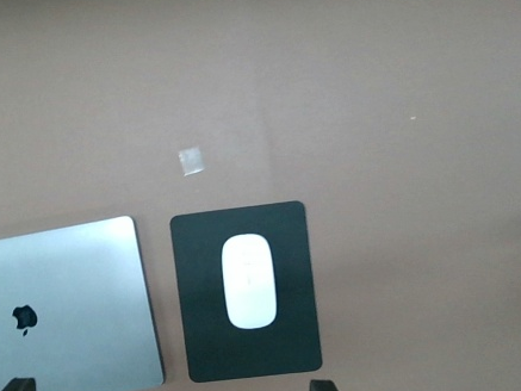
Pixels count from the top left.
<question>Suppose the picture is shown in a mirror. Does the laptop then appear on the right?</question>
<answer>yes</answer>
<question>From one position equally far from both, which of the mouse or the laptop would still fit entirely in the frame at a tighter zoom?</question>
<answer>the mouse</answer>
<question>Is the arm more likely to bump nearby things while moving the mouse than while moving the laptop?</question>
<answer>no</answer>
<question>Someone behind the camera has a finger on the mouse. Should I tell them to slide it left or right to reach the laptop?</question>
<answer>left</answer>
